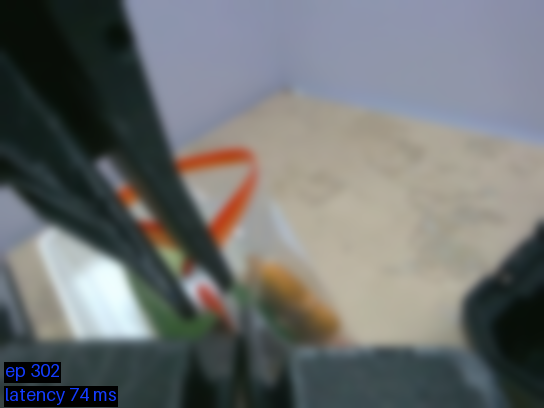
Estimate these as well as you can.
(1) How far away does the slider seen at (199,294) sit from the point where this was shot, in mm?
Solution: It's 113 millimetres away.
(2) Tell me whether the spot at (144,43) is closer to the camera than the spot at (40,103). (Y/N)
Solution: N
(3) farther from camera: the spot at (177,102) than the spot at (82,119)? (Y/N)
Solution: Y
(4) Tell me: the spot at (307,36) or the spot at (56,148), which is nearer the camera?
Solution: The closer one is the spot at (56,148).
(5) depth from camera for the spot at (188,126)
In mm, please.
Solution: Somewhere near 828 millimetres.
